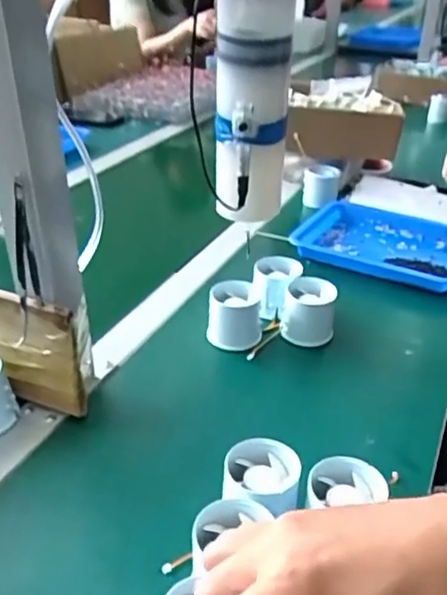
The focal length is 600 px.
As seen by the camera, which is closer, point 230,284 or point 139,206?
point 230,284

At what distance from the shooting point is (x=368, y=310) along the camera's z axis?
701 mm

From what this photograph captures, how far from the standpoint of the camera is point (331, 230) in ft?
2.823

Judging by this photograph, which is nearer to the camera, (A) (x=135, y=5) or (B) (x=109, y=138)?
(B) (x=109, y=138)

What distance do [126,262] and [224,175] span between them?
0.985m

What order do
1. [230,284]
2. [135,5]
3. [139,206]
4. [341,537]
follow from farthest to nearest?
[135,5]
[139,206]
[230,284]
[341,537]

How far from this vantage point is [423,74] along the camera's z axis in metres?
1.690

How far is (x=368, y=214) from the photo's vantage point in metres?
0.892

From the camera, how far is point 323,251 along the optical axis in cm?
76.8

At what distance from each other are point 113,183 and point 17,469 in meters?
0.979

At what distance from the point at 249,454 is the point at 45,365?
0.621 feet

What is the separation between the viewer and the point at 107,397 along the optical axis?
547 mm

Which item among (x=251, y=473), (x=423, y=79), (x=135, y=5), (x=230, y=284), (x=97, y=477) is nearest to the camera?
(x=251, y=473)

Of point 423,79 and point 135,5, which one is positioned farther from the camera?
point 135,5

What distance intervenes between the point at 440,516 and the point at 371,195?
73.3 centimetres

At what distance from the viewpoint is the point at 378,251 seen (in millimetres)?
818

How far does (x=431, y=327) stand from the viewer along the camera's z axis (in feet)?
2.160

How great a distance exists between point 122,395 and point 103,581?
187 mm

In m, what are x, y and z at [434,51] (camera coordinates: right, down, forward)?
(0.834, -0.973, 2.398)

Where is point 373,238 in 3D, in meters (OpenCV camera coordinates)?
(0.213, -0.084, 0.853)

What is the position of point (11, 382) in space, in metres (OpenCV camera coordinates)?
(-0.185, 0.074, 0.525)

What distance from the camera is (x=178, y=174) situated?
4.976 feet

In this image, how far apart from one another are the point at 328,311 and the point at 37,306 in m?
0.289
